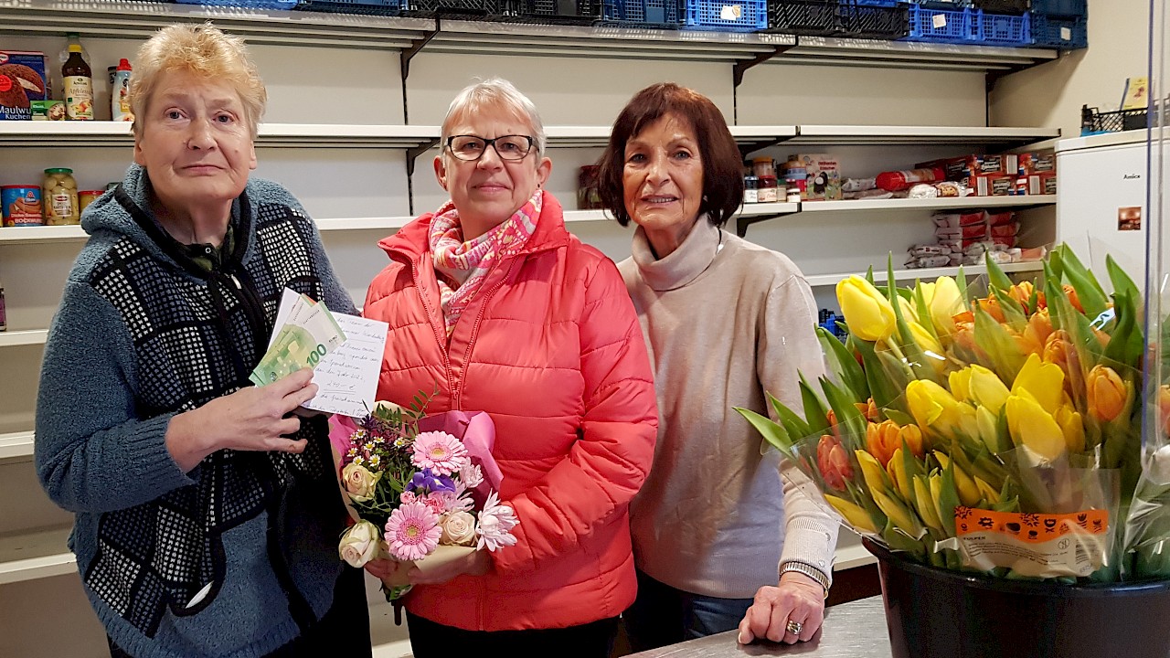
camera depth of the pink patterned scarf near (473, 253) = 1.73m
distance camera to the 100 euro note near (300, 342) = 1.59m
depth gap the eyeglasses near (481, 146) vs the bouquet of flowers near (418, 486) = 0.29m
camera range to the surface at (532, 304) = 1.71m
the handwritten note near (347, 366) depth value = 1.60m
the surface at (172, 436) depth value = 1.48m
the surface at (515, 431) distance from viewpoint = 1.67m
